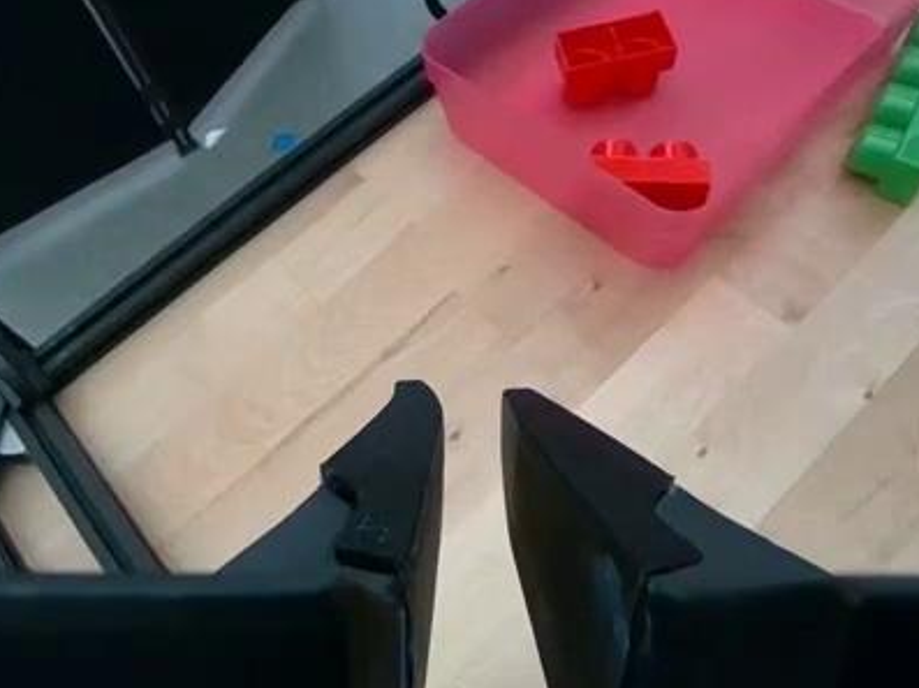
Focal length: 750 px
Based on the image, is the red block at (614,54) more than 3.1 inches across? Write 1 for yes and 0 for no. 0
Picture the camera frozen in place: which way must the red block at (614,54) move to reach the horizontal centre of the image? Left.
